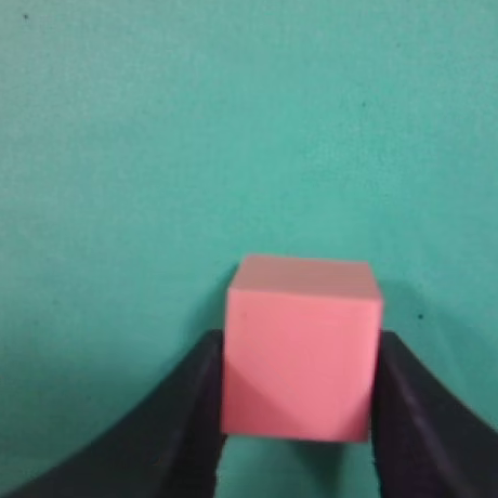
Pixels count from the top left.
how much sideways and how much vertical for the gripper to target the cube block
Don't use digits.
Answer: Zero centimetres right / one centimetre up
